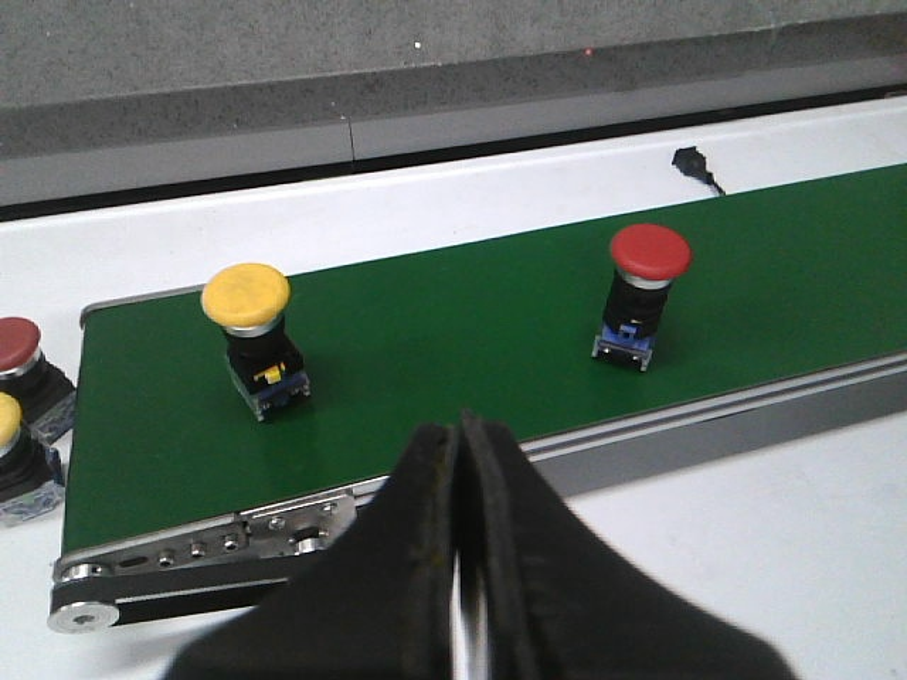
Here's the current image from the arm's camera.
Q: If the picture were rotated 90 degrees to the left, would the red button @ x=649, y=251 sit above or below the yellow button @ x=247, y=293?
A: above
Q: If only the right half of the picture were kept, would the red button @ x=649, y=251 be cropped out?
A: no
